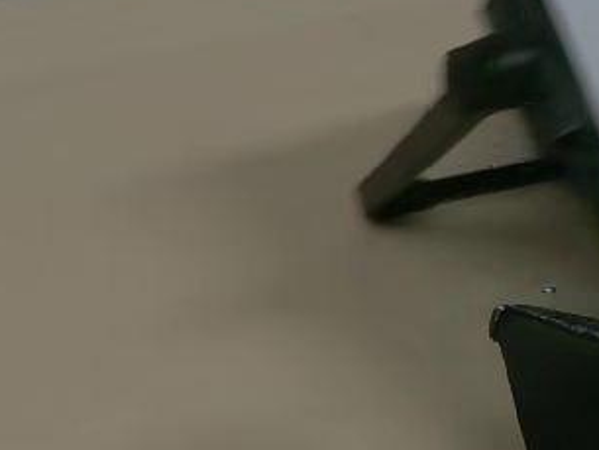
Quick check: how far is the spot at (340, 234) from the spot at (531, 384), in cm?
About 16.2 centimetres apart.
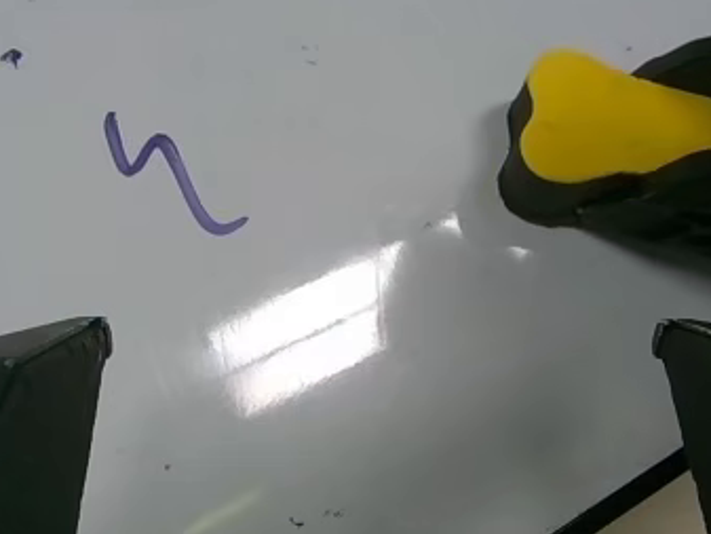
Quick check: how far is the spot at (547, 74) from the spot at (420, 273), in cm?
About 5.4 centimetres apart.
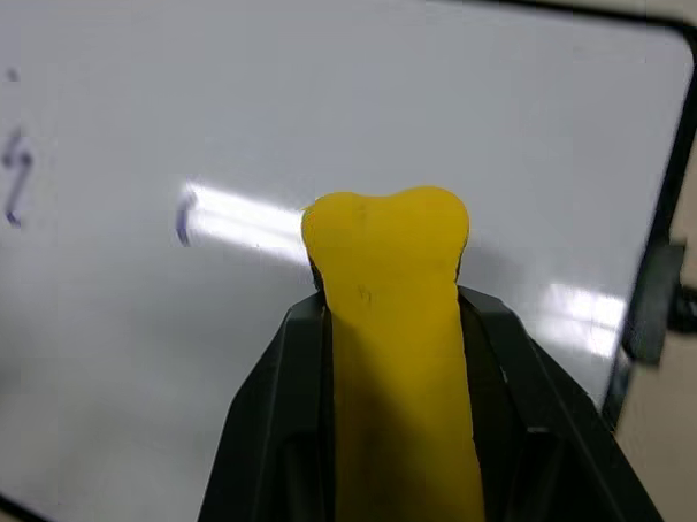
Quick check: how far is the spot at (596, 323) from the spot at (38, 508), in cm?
About 18.0 centimetres apart.
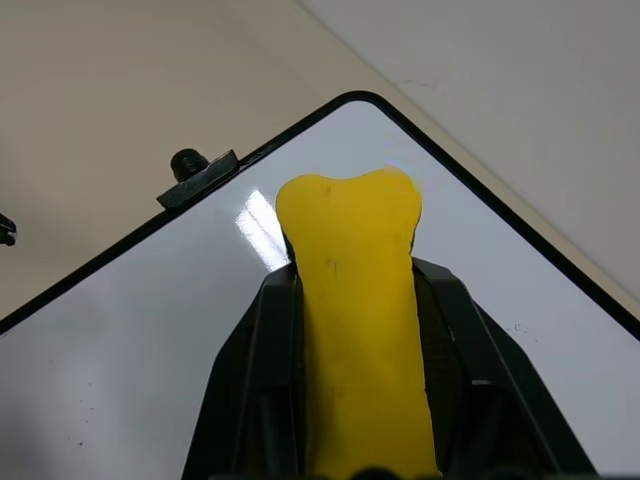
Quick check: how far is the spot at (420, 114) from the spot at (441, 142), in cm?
About 1.7 centimetres apart.
